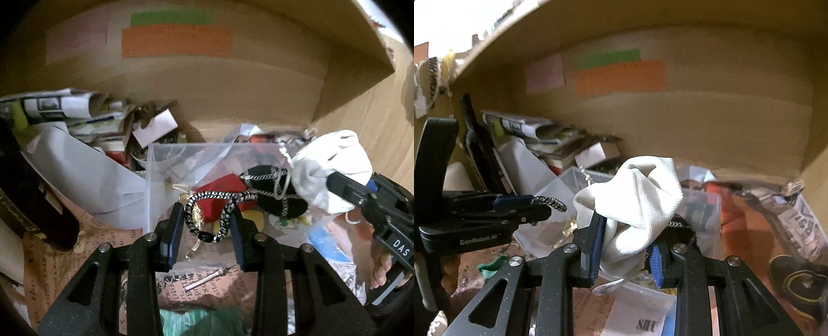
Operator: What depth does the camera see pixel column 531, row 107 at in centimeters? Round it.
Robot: Approximately 46 centimeters
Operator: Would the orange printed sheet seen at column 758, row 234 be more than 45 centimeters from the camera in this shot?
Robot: Nope
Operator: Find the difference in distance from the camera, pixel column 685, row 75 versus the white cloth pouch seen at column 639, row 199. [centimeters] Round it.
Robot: Approximately 19 centimeters
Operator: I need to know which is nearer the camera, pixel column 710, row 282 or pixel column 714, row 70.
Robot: Pixel column 710, row 282
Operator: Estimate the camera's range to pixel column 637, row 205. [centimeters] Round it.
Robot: Approximately 9 centimeters
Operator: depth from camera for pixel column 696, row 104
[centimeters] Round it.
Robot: Approximately 30 centimeters
